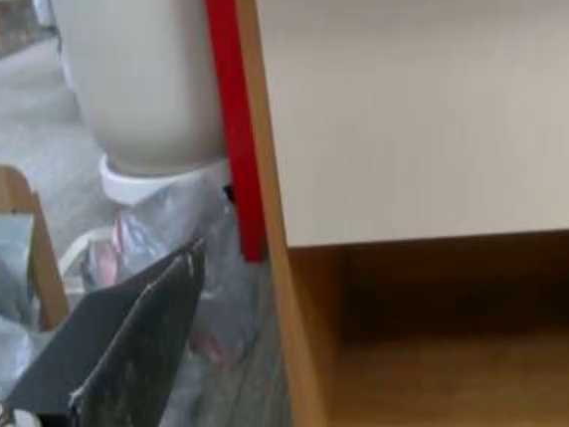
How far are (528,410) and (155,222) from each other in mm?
555

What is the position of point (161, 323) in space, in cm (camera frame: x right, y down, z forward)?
(-2.5, 1.7, 10.6)

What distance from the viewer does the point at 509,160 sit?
28.5 centimetres

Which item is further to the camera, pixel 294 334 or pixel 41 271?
pixel 41 271

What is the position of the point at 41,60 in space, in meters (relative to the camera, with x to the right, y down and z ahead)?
(-1.326, -0.631, 2.955)

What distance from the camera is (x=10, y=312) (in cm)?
69.0

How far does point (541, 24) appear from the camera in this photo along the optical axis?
25.5 centimetres

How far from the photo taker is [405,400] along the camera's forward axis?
507 millimetres

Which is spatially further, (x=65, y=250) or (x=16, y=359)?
(x=65, y=250)

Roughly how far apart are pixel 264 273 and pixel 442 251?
35.8cm

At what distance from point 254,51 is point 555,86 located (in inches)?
6.99

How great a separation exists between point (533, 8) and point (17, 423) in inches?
10.66

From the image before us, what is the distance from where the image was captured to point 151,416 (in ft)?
0.33

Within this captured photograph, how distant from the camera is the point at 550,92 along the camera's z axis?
0.873 feet

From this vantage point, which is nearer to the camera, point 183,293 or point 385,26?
point 183,293

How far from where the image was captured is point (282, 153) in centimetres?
31.4

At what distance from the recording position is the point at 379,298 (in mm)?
650

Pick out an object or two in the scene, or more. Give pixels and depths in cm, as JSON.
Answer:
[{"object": "red bin", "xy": [226, 86], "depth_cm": 83.9}, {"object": "table", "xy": [529, 86], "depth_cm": 26.7}, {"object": "white planter", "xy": [132, 26], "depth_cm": 92.5}]
